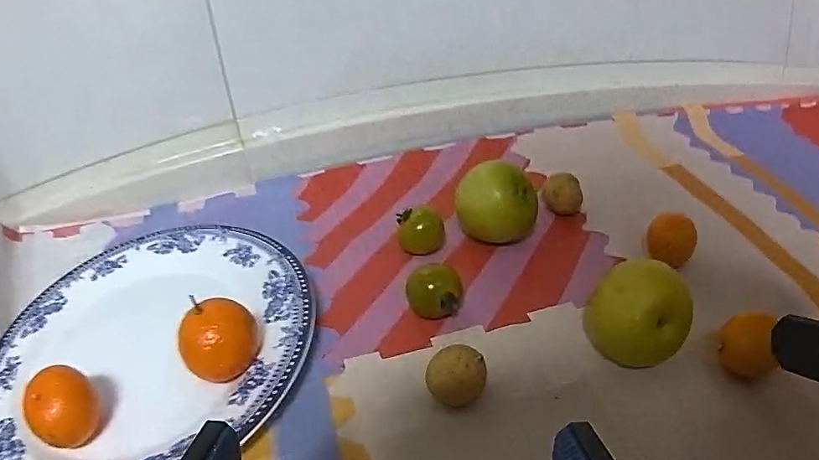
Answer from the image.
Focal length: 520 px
Q: Rejecting the object shown higher in the frame, which of the orange seen at (59, 404) or the dark green fruit seen at (432, 286) would be chosen? Format: JSON
A: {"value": "the orange"}
Q: To move the orange seen at (59, 404) away from the middle of the image, do I slide it left or right? Format: JSON
A: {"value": "left"}
Q: If the photo were a map with north at the top, would the orange seen at (59, 404) be south of the dark green fruit seen at (432, 286)? Format: JSON
A: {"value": "yes"}
Q: In photo terms, if a rope tied to the blue-and-white plate seen at (106, 320) is pulled leftwards, does the blue-and-white plate seen at (106, 320) move toward the centre or away from the centre? Format: JSON
A: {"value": "away from the centre"}
